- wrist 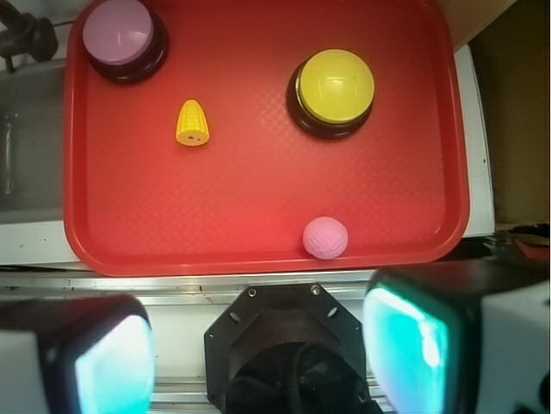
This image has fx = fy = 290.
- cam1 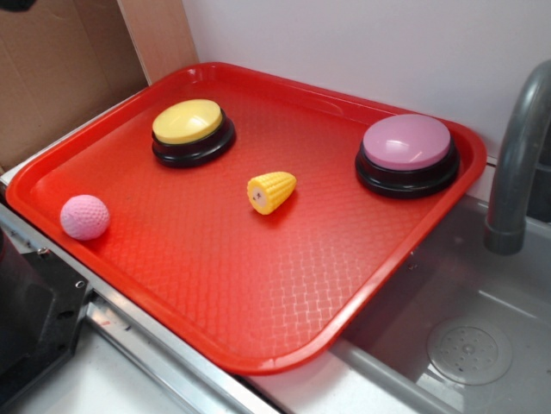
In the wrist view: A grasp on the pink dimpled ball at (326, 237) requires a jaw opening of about 41 mm.
